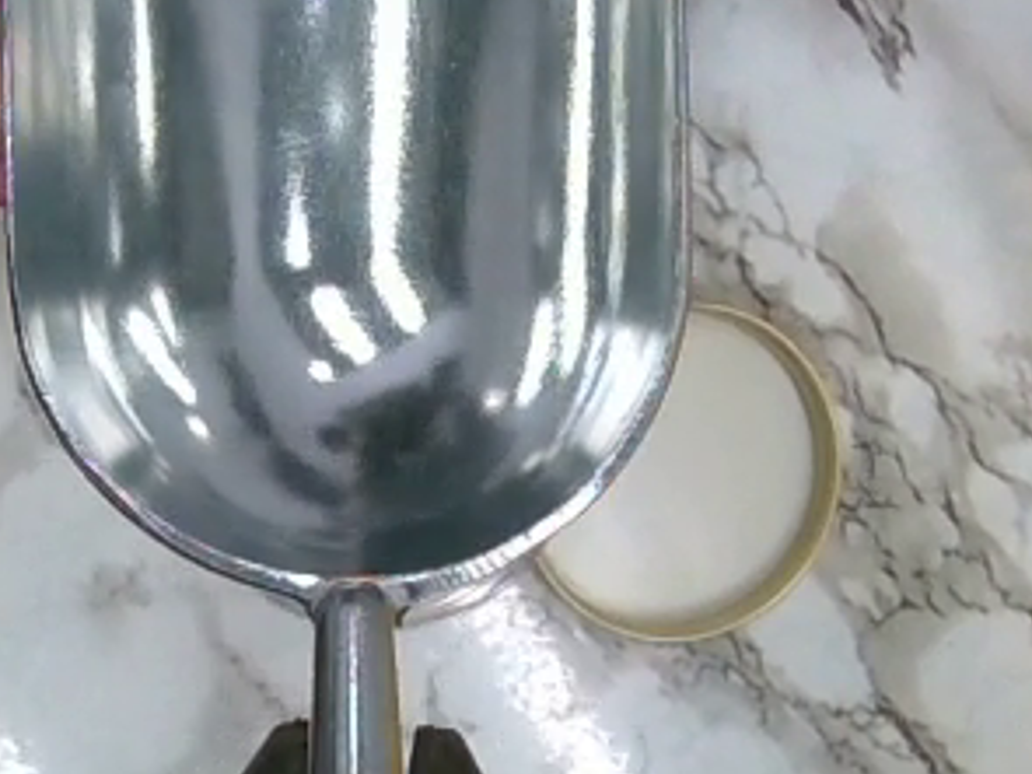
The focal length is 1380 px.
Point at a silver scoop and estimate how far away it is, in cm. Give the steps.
Position in the image: (344, 12)
Edges: (67, 441), (637, 432)
Size in the image = √((637 - 67)² + (441 - 432)²) = 570 px
True size ≈ 4.8 cm
Depth = focal length × true size / size in the image = 1380 × 4.8 / 570 = 11.6 cm
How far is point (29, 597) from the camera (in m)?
0.333
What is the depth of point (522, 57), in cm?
11.2
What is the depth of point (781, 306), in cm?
35.6
